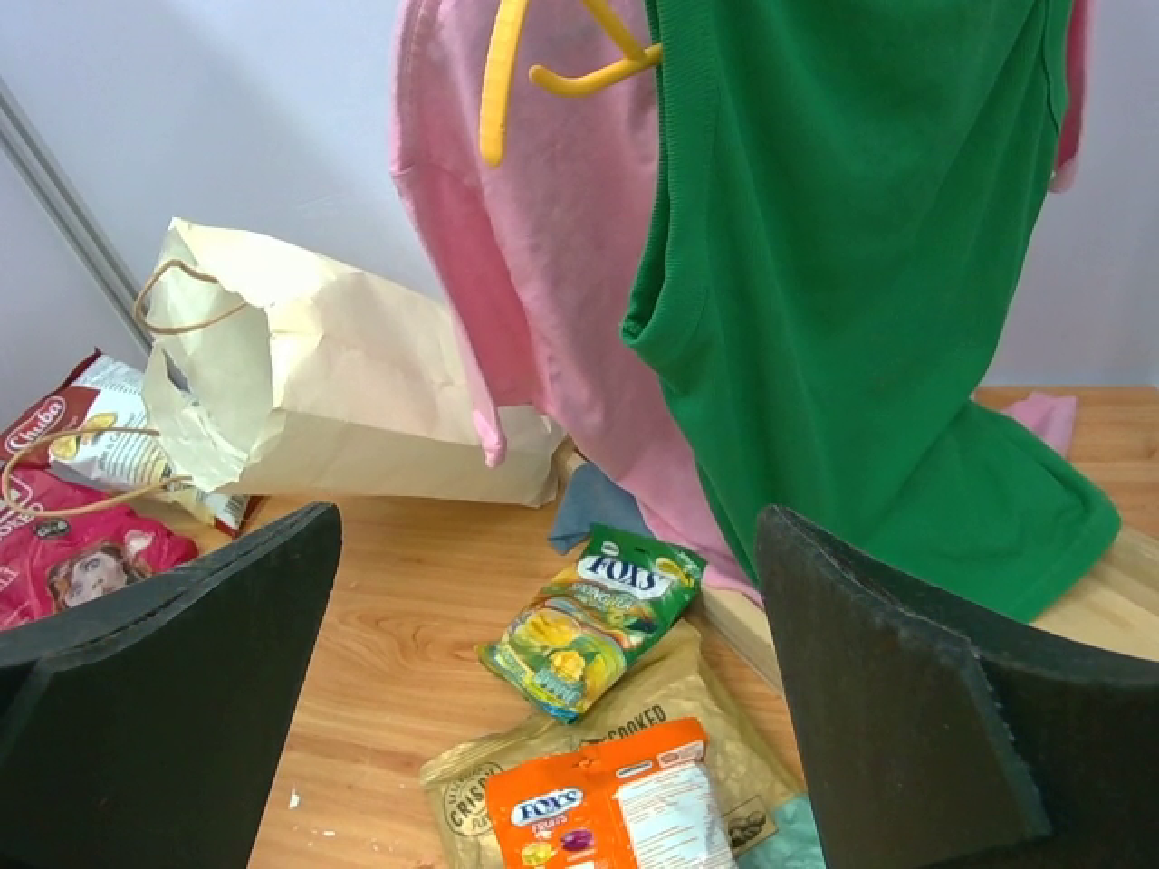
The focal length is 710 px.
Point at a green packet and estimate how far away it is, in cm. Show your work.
Location: (609, 605)
Edge pixels: (523, 693), (663, 544)
Apparent span = sqrt((663 - 523)^2 + (693 - 544)^2) = 204 px
Physical span: about 15.1 cm
Distance from the camera = focal length * physical span / apparent span = 710 * 15.1 / 204 = 52.6 cm
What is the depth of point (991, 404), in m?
0.634
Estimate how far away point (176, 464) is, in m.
0.558
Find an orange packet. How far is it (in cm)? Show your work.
Location: (618, 804)
Edge pixels: (498, 838), (712, 792)
Apparent span = sqrt((712 - 498)^2 + (838 - 792)^2) = 219 px
Physical span: about 12.4 cm
Distance from the camera = focal length * physical span / apparent span = 710 * 12.4 / 219 = 40.2 cm
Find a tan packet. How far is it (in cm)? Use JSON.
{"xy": [670, 687], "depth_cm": 45.9}
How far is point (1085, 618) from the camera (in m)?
0.461
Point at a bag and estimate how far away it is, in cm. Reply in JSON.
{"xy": [303, 375], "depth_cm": 44.6}
